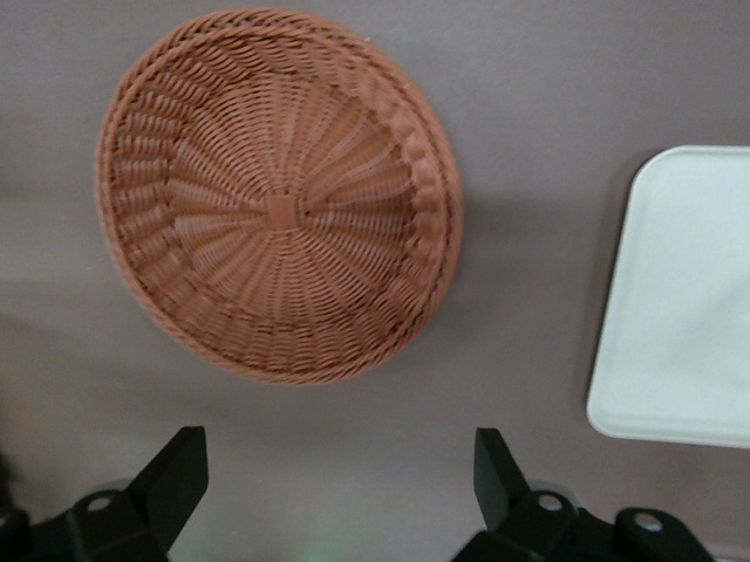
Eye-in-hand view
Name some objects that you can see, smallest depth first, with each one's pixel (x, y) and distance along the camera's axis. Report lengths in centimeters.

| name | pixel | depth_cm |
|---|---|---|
| brown wicker basket | [277, 192] | 38.3 |
| white plastic tray | [673, 361] | 40.9 |

